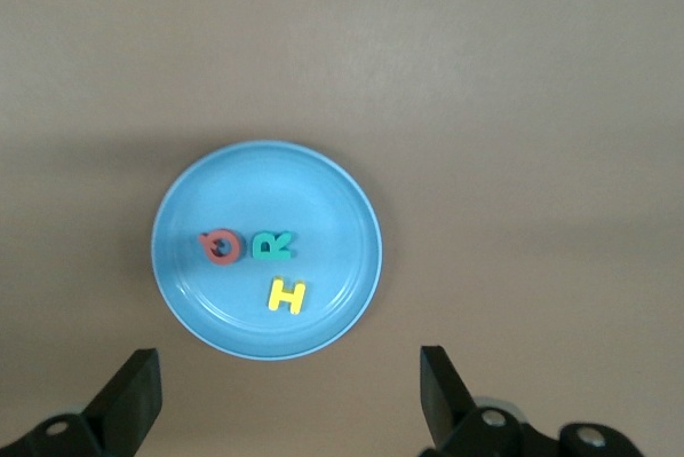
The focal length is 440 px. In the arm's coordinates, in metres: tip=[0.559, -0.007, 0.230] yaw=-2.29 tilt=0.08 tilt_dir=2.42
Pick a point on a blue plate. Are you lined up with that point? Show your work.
Blue plate: pixel (329, 201)
Where the gripper would land: (305, 207)
Error right in the picture ≈ 0.022 m
Error up in the picture ≈ 0.006 m
Picture right, in the arm's axes = (cos(yaw), sin(yaw)) = (cos(-2.29), sin(-2.29)) = (-0.659, -0.752)
Picture up, in the arm's axes = (-sin(yaw), cos(yaw)) = (0.752, -0.659)
Move = error right × picture right + error up × picture up = 0.022 × (-0.659, -0.752) + 0.006 × (0.752, -0.659) = (-0.010, -0.020) m
Goal = tip + move = (0.559, -0.007) + (-0.010, -0.020) = (0.549, -0.027) m
Distance to move = √((-0.010)² + (-0.020)²) = 0.022 m
Lined up (within 0.02 m)? 0.022 ≥ 0.02, so no
